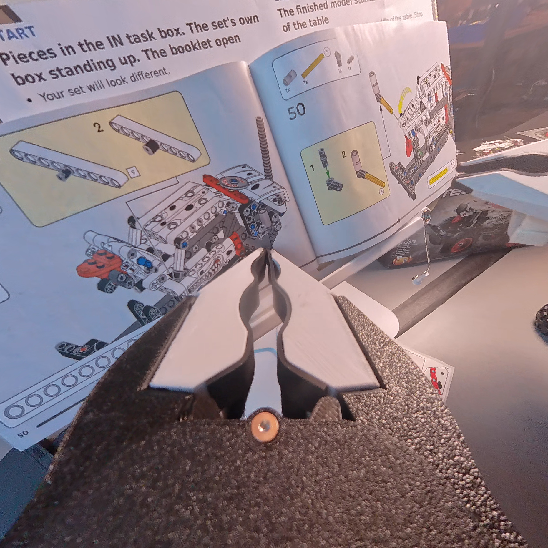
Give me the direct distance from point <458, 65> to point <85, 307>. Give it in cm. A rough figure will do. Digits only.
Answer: 59
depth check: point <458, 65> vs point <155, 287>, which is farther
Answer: point <458, 65>
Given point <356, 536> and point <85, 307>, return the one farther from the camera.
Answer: point <85, 307>
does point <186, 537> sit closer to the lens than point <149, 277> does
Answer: yes
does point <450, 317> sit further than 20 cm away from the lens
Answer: yes
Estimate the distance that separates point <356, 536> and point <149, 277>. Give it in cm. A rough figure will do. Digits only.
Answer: 12
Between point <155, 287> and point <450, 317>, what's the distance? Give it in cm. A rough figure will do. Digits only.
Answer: 35
